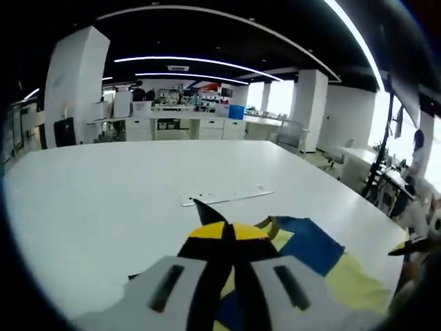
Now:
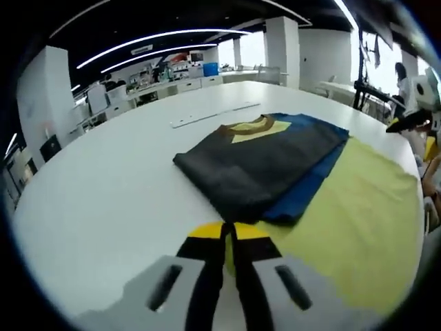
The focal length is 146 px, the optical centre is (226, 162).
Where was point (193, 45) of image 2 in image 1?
[227, 79]
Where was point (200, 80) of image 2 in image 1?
[224, 120]
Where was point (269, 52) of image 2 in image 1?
[296, 103]
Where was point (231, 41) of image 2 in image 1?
[263, 84]
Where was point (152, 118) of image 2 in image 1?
[164, 172]
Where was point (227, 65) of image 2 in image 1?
[253, 108]
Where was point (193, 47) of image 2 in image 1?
[226, 80]
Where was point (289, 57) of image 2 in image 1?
[314, 113]
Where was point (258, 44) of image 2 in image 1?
[287, 93]
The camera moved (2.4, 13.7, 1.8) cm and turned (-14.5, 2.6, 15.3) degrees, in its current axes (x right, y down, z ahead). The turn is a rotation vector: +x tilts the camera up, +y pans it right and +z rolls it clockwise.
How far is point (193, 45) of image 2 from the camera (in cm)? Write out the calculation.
Same point in image 1: (227, 79)
Lens distortion: too large to triangulate
Depth by eye ≈ 506.1 cm
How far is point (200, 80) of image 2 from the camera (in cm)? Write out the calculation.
Same point in image 1: (224, 120)
Lens distortion: too large to triangulate
Depth by eye ≈ 204.8 cm
